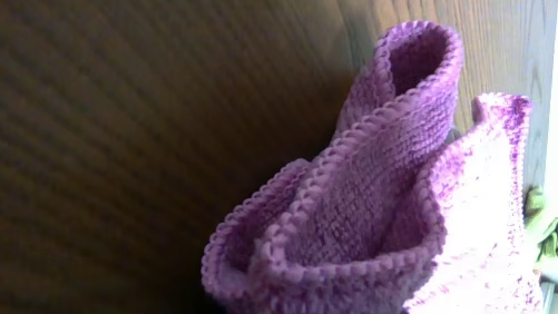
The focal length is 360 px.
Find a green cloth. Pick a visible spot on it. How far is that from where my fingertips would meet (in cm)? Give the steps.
Where the fingertips would meet: at (291, 298), depth ~ 9.5 cm
Green cloth: at (544, 224), depth ~ 52.7 cm
Forward = object depth - fingertip depth = 52.7 - 9.5 = 43.2 cm
Right of the fingertips ~ 36.7 cm
Down from the fingertips ~ 4.6 cm
Distance = sqrt(forward**2 + right**2 + down**2) = sqrt(43.2**2 + 36.7**2 + 4.6**2) = 56.9 cm
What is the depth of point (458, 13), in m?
0.175
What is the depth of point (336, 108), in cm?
11.4
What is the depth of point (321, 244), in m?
0.075
